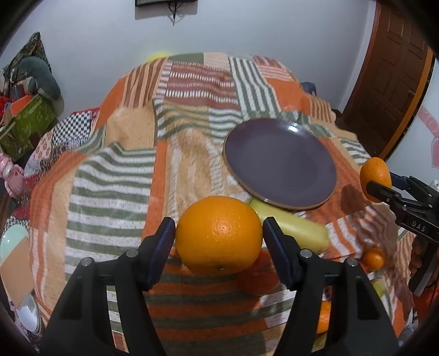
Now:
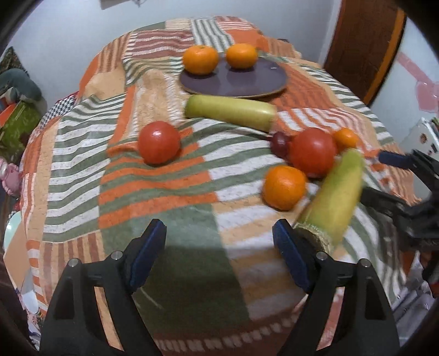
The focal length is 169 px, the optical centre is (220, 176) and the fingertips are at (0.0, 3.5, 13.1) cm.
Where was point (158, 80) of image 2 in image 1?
[199, 150]
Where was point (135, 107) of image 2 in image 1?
[170, 183]
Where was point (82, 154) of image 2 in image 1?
[108, 237]
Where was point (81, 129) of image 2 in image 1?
[102, 199]
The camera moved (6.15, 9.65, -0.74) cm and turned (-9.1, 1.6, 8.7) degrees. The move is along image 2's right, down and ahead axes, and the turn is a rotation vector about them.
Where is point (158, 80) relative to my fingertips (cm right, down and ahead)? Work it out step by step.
In image 1: (199, 150)
Lens distortion: too large to triangulate
Depth by eye ≈ 24.9 cm
Right of the camera ≈ -10.9 cm
Down from the camera ≈ -17.0 cm
Offset = (right, down, depth) - fingertips = (-10.9, -17.0, 24.9) - (0.0, 3.5, 13.1) = (-10.9, -20.5, 11.8) cm
Between the fingers? no
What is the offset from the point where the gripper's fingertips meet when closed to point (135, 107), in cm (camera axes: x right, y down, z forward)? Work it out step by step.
In image 1: (170, 183)
Lens distortion: too large to triangulate
Depth by eye ≈ 21.3 cm
Right of the camera ≈ -12.6 cm
Down from the camera ≈ -10.4 cm
Offset = (right, down, depth) - fingertips = (-12.6, -10.4, 21.3) - (0.0, 3.5, 13.1) = (-12.6, -13.9, 8.2) cm
Between the fingers? no
